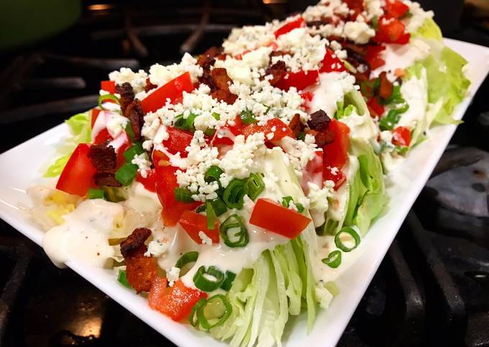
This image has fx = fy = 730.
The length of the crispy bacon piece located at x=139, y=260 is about 0.9in.
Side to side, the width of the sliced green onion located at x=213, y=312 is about 0.5in.
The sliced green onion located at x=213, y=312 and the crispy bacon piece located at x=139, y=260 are 1.3in apart.
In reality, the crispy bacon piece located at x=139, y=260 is 0.4in wide.
